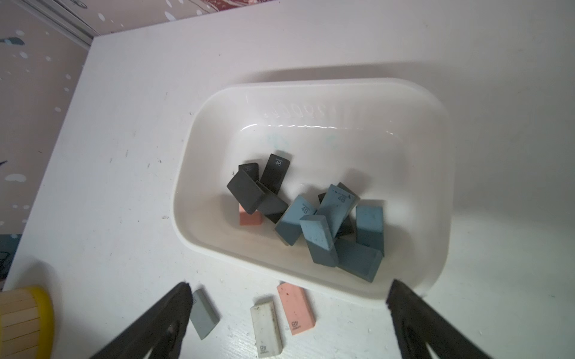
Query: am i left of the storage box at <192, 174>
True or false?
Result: False
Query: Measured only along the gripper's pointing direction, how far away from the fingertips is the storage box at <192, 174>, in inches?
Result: 5.6
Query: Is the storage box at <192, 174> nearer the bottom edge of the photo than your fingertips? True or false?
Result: False
